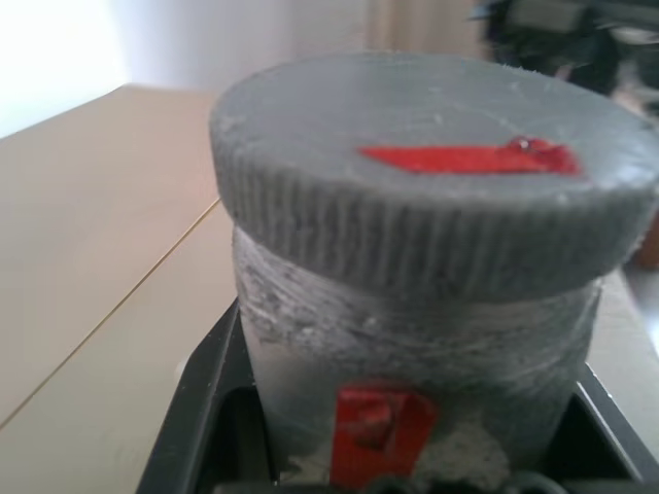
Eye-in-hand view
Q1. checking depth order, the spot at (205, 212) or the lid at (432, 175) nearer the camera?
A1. The lid at (432, 175).

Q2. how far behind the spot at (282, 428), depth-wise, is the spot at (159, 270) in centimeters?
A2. 26.8cm.

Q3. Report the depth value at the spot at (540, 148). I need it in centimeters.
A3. 5.1cm.

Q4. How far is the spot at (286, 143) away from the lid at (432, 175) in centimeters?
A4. 1.9cm.

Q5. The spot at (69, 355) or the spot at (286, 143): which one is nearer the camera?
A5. The spot at (286, 143).

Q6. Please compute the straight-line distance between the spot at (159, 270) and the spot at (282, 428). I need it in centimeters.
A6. 29.9cm.

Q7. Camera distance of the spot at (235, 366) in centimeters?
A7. 6.4cm.

